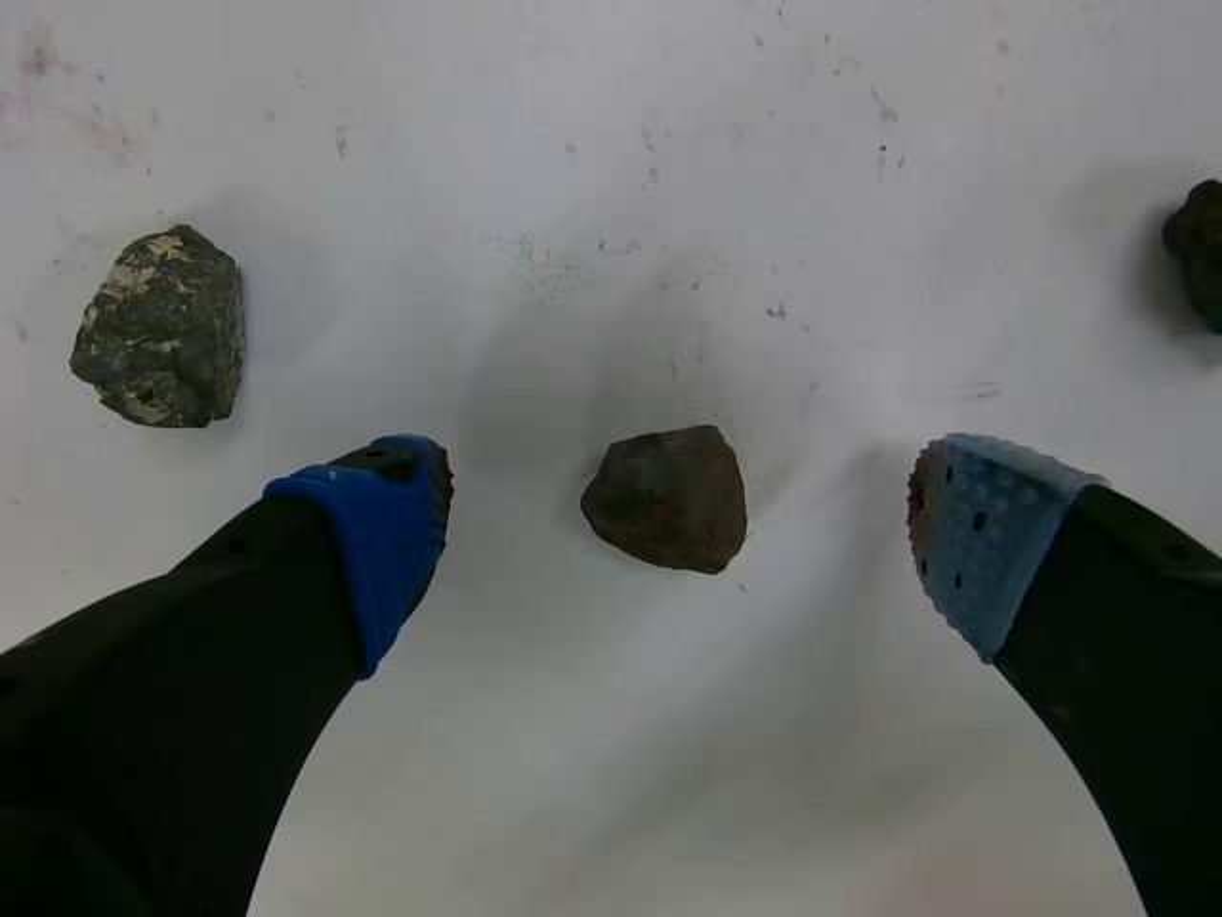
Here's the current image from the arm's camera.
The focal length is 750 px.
The z-distance from the camera to the grey speckled mineral is 98 millimetres.
The longest side of the grey speckled mineral is approximately 29 millimetres.
